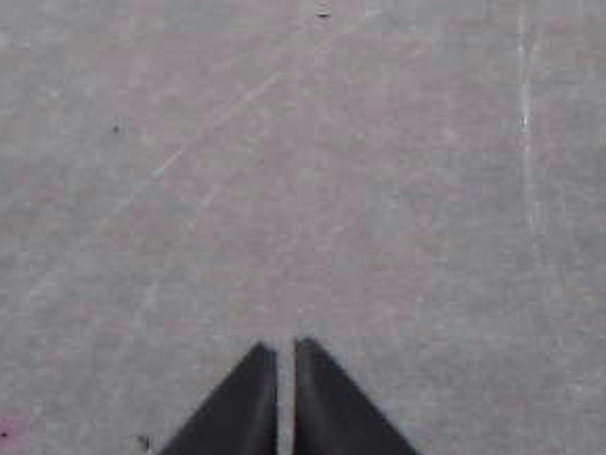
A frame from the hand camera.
line length pixel (x=596, y=112) to pixel (x=269, y=28) (cm):
15.1
farthest of pixel (x=313, y=445) and pixel (x=269, y=28):
pixel (x=269, y=28)
nearer to lens (pixel (x=235, y=147) / pixel (x=80, y=401)):
pixel (x=80, y=401)
distance camera to pixel (x=74, y=131) (cm):
36.5
pixel (x=386, y=53) depth estimate (cm):
41.7
depth to pixel (x=596, y=112) (cm):
38.3
pixel (x=80, y=401) ↔ pixel (x=386, y=53) distance (cm):
22.2
